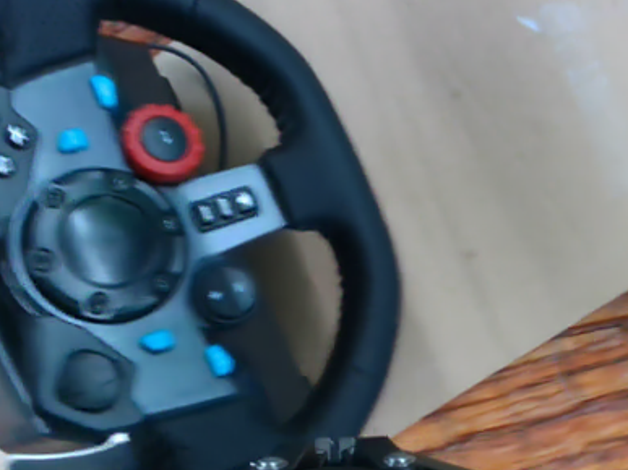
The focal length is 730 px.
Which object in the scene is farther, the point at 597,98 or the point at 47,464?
the point at 597,98

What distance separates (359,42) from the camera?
455 mm

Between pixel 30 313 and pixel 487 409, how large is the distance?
0.269m

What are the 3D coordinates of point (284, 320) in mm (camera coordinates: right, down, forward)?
(-19, 56, 476)

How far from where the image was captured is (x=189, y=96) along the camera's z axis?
493mm

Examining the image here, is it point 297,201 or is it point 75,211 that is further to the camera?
point 297,201

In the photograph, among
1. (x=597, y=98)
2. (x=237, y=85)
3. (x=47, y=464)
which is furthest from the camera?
(x=237, y=85)

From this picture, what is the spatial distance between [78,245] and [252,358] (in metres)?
0.120

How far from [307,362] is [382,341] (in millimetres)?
139

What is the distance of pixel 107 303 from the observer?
1.032ft

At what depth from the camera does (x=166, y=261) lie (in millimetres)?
330

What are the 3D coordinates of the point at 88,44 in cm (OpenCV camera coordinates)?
(-10.2, -8.6, 34.2)

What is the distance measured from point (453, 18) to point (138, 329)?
0.847 feet

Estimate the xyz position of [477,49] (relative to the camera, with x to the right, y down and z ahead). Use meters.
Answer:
(0.096, -0.108, 0.430)

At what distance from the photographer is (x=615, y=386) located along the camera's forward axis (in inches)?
16.35

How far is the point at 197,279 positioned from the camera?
13.18 inches

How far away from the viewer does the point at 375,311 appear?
0.347 meters

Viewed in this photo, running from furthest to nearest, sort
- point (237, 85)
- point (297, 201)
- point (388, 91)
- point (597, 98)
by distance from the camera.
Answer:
point (237, 85) → point (388, 91) → point (597, 98) → point (297, 201)

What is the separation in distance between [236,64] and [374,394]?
0.579 ft

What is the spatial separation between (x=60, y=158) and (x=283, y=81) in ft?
0.368

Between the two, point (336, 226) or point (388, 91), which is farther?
point (388, 91)

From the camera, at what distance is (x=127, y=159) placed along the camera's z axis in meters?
0.339

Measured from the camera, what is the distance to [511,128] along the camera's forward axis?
1.393ft
